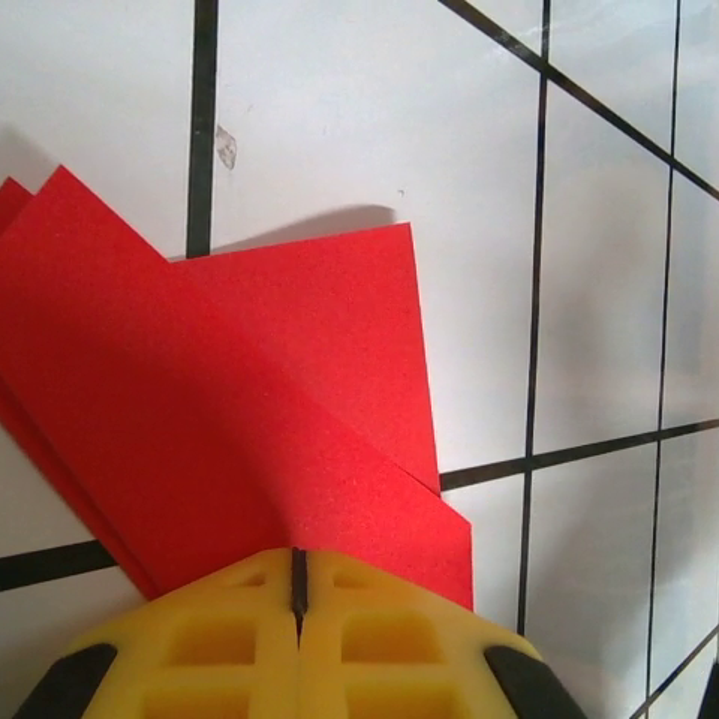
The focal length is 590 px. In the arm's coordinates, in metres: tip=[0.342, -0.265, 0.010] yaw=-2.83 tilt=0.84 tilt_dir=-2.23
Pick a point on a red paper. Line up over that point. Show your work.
Red paper: at (116, 352)
Spot straight below the gripper: (283, 572)
Offset right in the image: about -0.030 m
Offset up in the image: about 0.036 m
Image right, in the arm's axes = (cos(yaw), sin(yaw)) = (cos(-2.83), sin(-2.83)) = (-0.952, -0.307)
Image up, in the arm's axes = (-sin(yaw), cos(yaw)) = (0.307, -0.952)
Move = offset right * image right + offset up * image up = -0.030 * (-0.952, -0.307) + 0.036 * (0.307, -0.952) = (0.040, -0.025) m
New position = tip + move = (0.342, -0.265) + (0.040, -0.025) = (0.382, -0.290) m
Distance to move = sqrt(0.040^2 + (-0.025)^2) = 0.047 m
Already lined up (within 0.02 m)? 0.047 >= 0.02, so no
